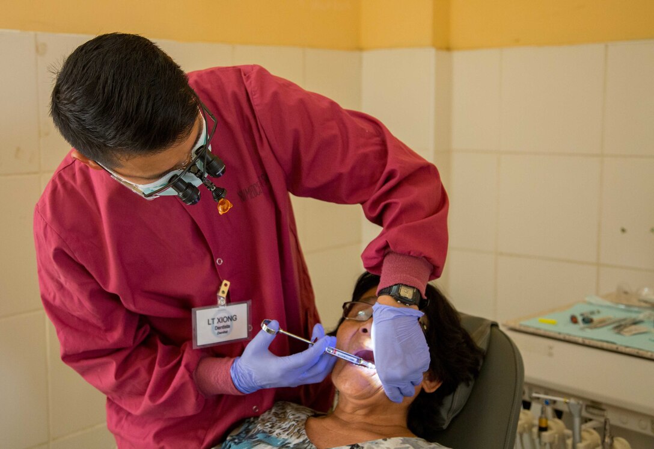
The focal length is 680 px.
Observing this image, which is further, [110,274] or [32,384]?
[32,384]

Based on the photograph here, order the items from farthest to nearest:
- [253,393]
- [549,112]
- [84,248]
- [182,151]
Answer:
[549,112] > [253,393] > [84,248] > [182,151]

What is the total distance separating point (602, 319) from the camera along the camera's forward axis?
7.08ft

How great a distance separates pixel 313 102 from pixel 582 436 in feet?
3.84

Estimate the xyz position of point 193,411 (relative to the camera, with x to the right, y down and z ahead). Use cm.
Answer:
(-31, 44, 160)

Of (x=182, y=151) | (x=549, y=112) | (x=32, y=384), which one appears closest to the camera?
(x=182, y=151)

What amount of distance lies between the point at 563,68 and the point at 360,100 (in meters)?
0.90

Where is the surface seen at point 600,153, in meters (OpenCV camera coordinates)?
(1.05, -0.27, 2.63)

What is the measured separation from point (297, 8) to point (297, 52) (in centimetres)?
19

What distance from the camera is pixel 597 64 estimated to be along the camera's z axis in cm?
260

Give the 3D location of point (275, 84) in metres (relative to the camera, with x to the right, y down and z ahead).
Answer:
(-0.12, -0.32, 1.57)

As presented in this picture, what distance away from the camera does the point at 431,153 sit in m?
2.94

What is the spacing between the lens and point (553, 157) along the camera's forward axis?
275 cm

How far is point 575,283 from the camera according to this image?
2.77 metres

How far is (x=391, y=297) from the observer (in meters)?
1.42

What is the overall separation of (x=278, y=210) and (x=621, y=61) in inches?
63.4

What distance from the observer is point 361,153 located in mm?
1524

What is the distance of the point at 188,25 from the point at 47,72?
0.56 m

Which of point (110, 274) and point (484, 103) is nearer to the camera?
point (110, 274)

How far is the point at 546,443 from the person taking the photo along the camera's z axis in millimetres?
1878

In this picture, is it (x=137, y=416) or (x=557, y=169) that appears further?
(x=557, y=169)

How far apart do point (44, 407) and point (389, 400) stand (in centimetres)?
114

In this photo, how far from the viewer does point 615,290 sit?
2656 mm
